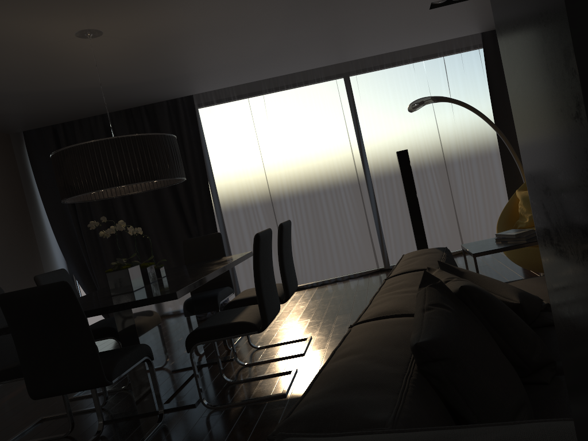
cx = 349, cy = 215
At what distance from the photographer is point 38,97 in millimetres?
4574

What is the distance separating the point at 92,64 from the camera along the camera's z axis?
158 inches

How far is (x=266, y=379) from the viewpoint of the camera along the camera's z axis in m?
3.30

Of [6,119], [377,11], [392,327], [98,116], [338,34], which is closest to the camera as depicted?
[392,327]

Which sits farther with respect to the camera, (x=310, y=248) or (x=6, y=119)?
(x=310, y=248)

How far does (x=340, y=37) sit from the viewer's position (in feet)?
15.5

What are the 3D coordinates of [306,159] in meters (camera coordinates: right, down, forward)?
(-0.53, -0.68, 6.18)

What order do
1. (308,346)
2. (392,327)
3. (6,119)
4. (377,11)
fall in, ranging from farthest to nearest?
(6,119) > (377,11) > (308,346) > (392,327)

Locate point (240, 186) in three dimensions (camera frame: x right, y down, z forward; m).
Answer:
(-1.33, -0.35, 6.19)

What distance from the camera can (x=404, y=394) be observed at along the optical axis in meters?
1.07

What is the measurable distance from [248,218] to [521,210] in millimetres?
3228

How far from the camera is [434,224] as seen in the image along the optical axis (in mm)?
6263

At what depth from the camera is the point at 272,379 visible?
10.7 ft

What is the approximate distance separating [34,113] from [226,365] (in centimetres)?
333

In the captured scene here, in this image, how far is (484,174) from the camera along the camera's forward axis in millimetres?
6293

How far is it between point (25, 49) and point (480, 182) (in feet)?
15.7

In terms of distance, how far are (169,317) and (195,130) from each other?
9.97 ft

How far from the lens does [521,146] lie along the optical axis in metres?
0.27

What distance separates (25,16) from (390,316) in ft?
9.43

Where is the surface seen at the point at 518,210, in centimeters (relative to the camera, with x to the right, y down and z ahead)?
(160, -5, 480)

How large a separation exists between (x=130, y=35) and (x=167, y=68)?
3.05 feet

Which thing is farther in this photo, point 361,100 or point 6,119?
point 361,100

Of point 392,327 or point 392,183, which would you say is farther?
point 392,183
